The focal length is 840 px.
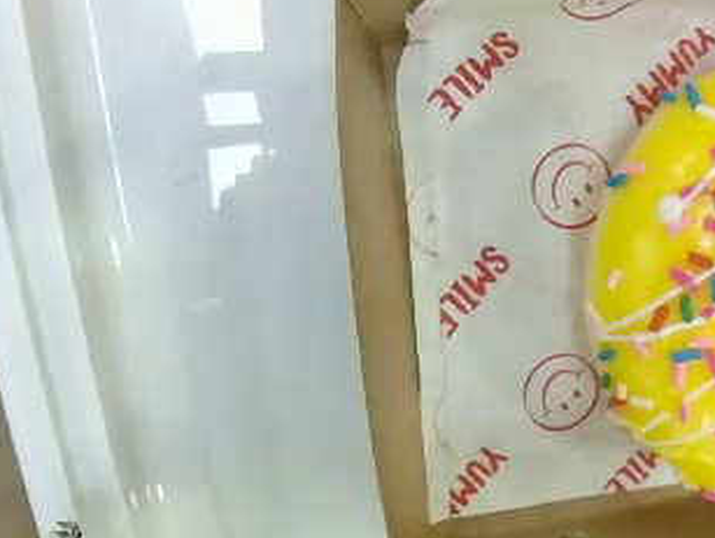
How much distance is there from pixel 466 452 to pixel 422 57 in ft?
0.281

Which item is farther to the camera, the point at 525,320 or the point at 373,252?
the point at 525,320

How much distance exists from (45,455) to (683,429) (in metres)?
0.125

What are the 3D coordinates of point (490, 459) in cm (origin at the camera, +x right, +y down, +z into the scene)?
(3.0, 4.2, 18.5)

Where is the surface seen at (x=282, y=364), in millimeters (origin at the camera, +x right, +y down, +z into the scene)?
(-16, 20, 176)

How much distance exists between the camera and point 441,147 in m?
0.168

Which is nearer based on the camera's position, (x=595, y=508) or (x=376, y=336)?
(x=376, y=336)

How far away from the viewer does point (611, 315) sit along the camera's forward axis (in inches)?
6.11

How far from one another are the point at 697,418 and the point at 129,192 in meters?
0.120

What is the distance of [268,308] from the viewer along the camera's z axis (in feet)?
0.566

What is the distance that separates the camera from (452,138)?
167 mm

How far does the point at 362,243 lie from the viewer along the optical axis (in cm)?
15.3

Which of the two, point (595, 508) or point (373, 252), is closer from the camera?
point (373, 252)

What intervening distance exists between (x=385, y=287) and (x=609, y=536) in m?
0.081

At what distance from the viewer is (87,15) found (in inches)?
6.02

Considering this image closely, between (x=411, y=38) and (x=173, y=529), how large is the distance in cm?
11.5

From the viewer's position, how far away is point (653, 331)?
150 mm

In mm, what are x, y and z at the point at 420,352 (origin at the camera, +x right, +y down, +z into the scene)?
(13, 17, 176)

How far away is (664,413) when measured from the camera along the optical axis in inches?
6.08

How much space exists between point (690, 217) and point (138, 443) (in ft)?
0.388

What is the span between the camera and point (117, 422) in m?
0.164
